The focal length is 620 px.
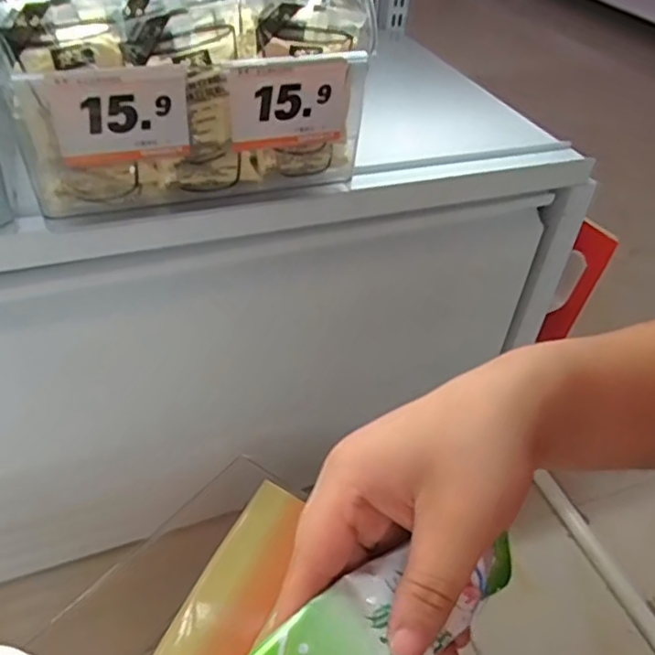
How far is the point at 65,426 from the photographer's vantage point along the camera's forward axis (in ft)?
1.79

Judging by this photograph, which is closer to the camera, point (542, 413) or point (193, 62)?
point (542, 413)

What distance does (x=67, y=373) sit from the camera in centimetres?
51.6

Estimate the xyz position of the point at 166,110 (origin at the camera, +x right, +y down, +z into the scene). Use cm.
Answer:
(-10.2, -13.8, 39.4)

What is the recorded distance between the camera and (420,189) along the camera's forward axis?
510 millimetres

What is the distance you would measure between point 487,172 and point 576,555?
0.42 m

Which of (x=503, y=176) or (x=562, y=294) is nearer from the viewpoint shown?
(x=503, y=176)

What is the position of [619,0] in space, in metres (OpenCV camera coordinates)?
(1.017, -1.138, 2.153)

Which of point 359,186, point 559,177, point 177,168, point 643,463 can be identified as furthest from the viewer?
point 559,177

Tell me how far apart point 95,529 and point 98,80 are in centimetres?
44.9

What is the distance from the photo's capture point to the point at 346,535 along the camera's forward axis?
217 mm

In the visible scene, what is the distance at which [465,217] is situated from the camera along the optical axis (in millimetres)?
555

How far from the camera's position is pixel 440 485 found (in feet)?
0.69

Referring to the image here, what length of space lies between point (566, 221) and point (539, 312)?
13.4 centimetres

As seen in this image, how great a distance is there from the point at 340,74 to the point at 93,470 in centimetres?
41.4

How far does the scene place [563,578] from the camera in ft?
2.15

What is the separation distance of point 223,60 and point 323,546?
31.7 centimetres

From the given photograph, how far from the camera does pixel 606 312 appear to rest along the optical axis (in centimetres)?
114.2

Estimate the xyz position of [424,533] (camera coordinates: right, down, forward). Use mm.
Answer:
(33, 70, 211)

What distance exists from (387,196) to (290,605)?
0.36m

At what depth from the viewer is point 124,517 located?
0.63 meters

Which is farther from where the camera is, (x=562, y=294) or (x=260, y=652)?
(x=562, y=294)

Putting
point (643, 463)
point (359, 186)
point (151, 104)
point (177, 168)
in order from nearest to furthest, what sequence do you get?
point (643, 463) → point (151, 104) → point (177, 168) → point (359, 186)
